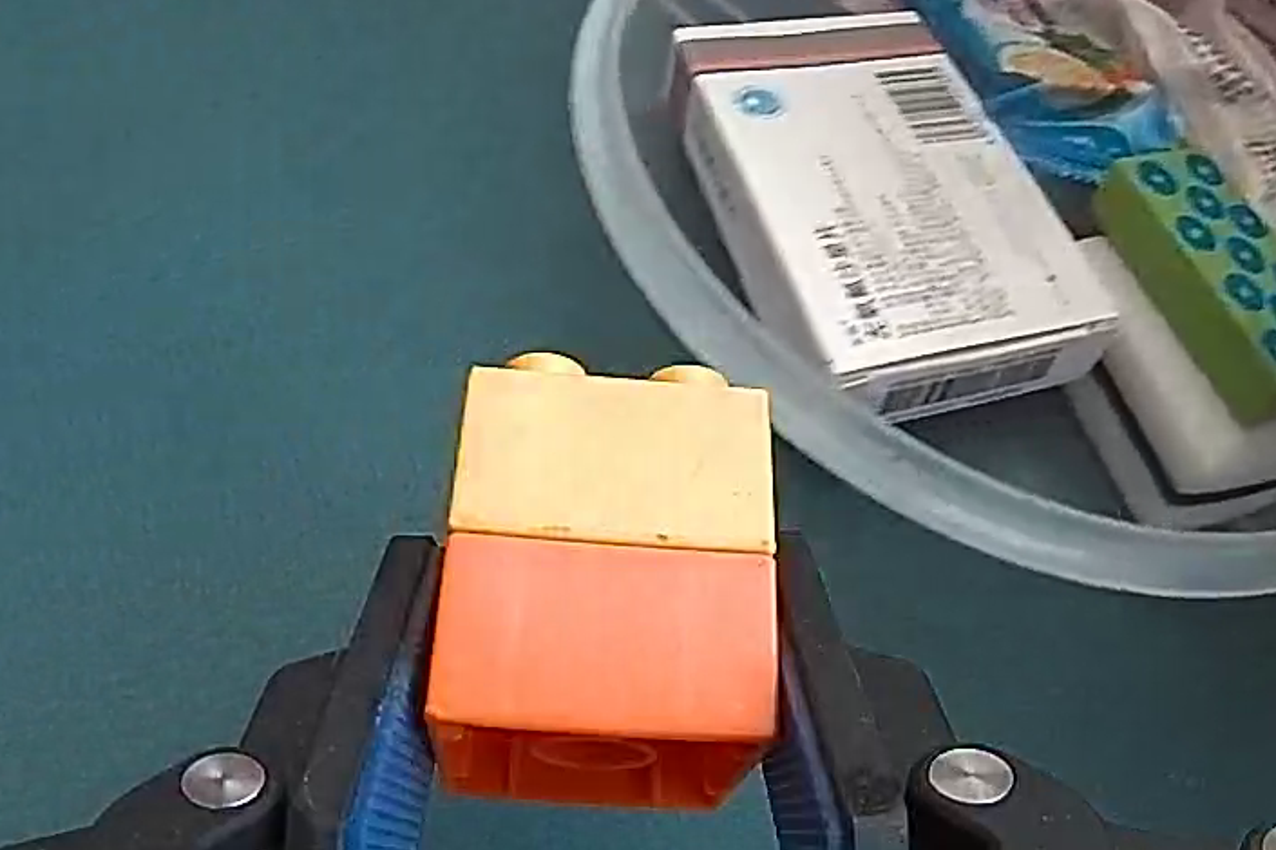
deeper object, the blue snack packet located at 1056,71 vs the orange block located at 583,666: The blue snack packet.
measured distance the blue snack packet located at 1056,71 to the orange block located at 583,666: 8.1 in.
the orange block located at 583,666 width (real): 1.2 in.
